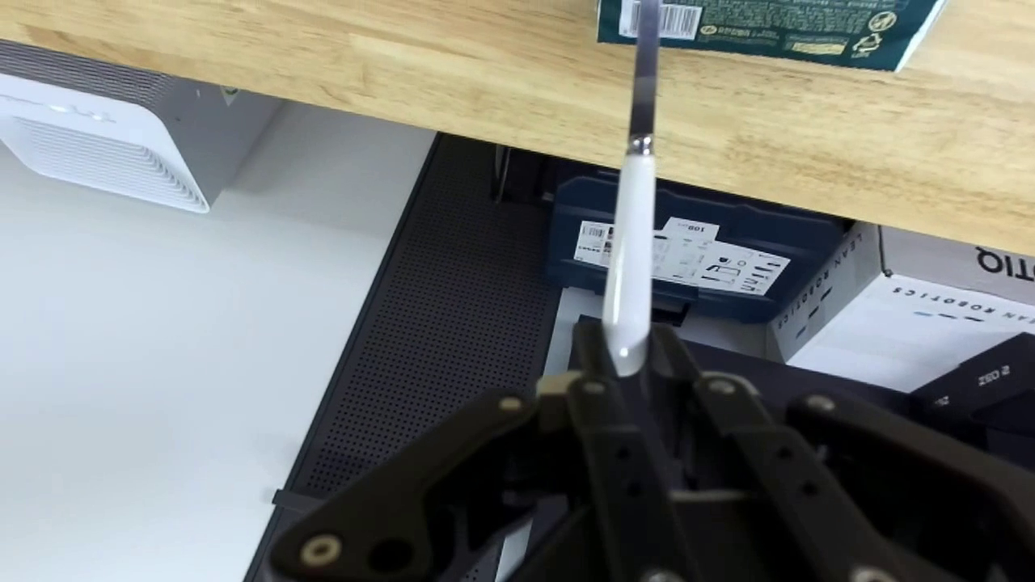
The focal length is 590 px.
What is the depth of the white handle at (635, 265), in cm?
15.5
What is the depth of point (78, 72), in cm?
82.6
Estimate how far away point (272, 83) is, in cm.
44.5
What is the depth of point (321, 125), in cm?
115.2
